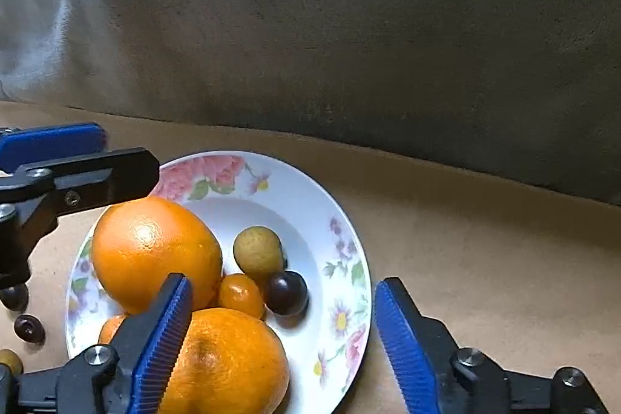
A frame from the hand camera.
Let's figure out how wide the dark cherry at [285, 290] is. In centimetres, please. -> Close to 2.2 centimetres.
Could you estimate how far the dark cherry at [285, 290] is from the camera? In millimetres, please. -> I'd estimate 180 millimetres.
